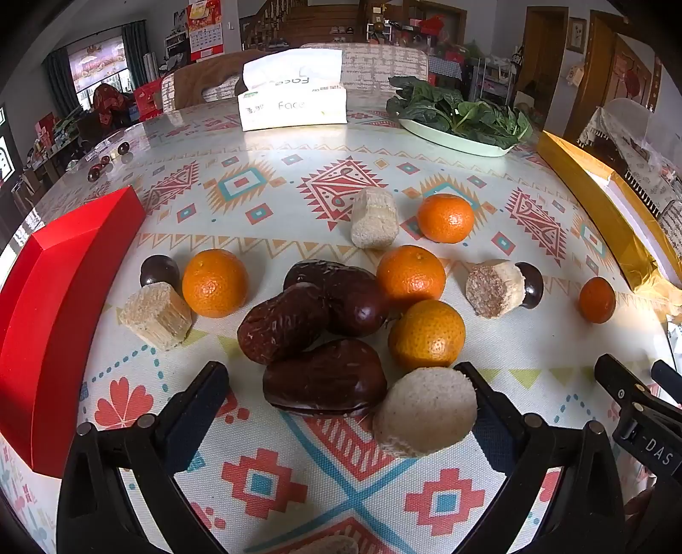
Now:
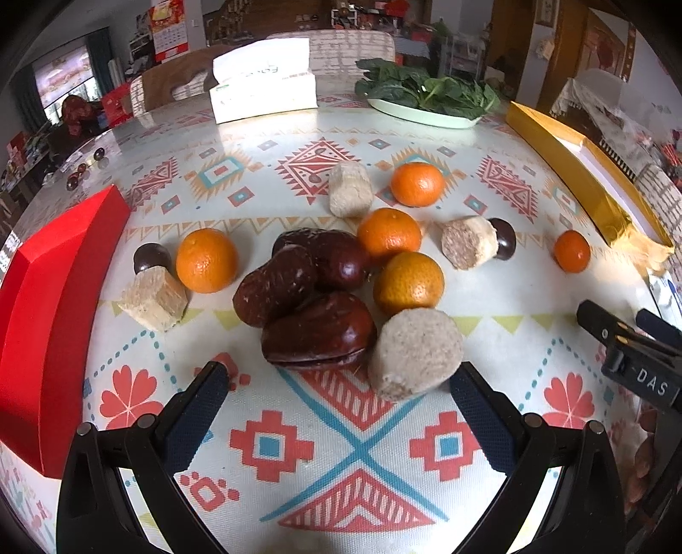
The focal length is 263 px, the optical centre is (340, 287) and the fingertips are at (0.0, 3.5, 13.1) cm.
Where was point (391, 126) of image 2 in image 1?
[421, 150]
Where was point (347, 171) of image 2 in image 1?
[372, 199]
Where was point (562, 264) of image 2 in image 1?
[585, 314]
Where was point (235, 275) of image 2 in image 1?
[243, 301]
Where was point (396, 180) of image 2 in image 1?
[424, 212]
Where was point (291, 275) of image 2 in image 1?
[300, 318]
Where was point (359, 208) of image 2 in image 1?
[382, 240]
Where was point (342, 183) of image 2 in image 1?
[366, 212]
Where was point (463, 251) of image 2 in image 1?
[487, 298]
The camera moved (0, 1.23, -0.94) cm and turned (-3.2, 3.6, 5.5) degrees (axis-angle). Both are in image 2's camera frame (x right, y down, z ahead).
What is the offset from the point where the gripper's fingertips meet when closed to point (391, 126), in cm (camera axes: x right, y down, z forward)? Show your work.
In image 1: (421, 150)
Lens distortion: too large to triangulate
Depth ≈ 26.1 cm
Right of the camera ≈ 5.9 cm
Down from the camera ≈ -18.8 cm
Offset = (right, down, depth) - fingertips = (5.9, -18.8, 26.1) - (0.0, 3.5, 13.1) = (5.9, -22.3, 13.0) cm
Is that point where the fingertips would close? no
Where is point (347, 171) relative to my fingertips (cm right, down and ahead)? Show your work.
In image 1: (372, 199)
Lens distortion: too large to triangulate
Depth ≈ 15.5 cm
Right of the camera ≈ 0.4 cm
Down from the camera ≈ -7.4 cm
Offset = (right, down, depth) - fingertips = (0.4, -7.4, 15.5) - (0.0, 3.5, 13.1) = (0.4, -10.9, 2.4) cm
Is that point where the fingertips would close? no
